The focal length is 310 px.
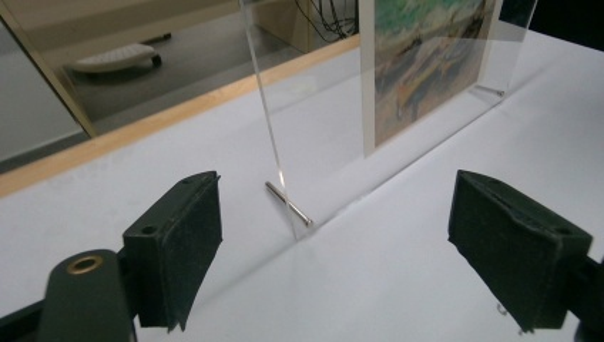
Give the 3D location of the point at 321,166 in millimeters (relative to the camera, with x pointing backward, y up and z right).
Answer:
(-286, 5, 17)

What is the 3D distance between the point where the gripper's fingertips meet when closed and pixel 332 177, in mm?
199

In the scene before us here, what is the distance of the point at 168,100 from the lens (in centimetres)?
146.6

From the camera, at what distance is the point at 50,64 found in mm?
1086

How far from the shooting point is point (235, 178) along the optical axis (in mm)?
321

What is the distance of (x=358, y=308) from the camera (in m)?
0.230

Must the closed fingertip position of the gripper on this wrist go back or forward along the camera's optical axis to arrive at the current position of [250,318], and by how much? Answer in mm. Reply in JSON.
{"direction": "forward", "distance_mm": 114}

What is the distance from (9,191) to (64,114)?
104.7 centimetres

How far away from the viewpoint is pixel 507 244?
73 mm

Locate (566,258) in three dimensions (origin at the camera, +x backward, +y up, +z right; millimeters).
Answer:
(-61, -17, 53)

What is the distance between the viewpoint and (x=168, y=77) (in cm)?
160.0

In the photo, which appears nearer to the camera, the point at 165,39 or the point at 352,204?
the point at 352,204

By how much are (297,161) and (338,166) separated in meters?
0.057

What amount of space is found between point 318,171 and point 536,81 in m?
0.355

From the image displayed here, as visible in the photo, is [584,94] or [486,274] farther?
[584,94]

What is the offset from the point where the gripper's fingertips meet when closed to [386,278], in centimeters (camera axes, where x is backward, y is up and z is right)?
(-13.1, -7.8, 5.7)

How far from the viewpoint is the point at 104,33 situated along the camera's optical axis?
1131mm

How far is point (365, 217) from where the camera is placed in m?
0.284

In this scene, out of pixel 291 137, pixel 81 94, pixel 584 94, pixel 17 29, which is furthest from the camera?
pixel 81 94

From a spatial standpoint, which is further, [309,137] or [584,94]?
[584,94]

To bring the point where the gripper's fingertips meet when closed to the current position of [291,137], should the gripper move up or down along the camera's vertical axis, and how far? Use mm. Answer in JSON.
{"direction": "up", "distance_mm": 33}

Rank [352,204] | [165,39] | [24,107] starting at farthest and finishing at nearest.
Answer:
[165,39] → [24,107] → [352,204]

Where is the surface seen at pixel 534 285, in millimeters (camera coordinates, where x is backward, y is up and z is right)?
(-66, -24, 50)

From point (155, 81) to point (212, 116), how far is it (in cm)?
140.0

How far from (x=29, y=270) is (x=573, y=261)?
1.154 ft

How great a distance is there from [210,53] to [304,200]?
5.620 feet

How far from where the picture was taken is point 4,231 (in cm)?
28.5
